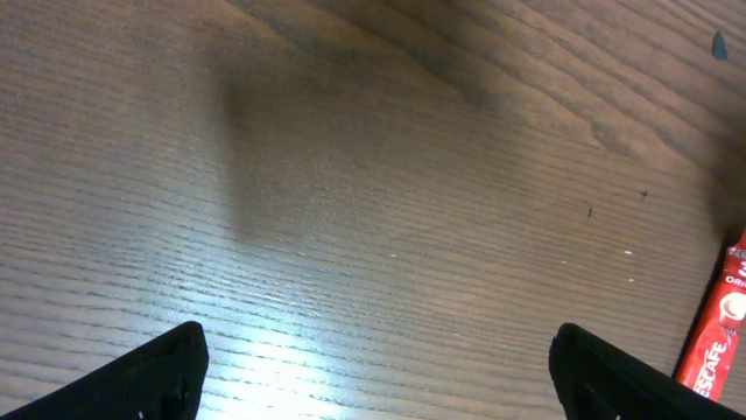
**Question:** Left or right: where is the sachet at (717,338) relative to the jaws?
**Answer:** Right

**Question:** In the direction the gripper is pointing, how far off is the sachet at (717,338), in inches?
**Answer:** 4.4 in

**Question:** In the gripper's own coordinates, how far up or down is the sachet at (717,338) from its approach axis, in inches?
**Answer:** Down by 4.3 in

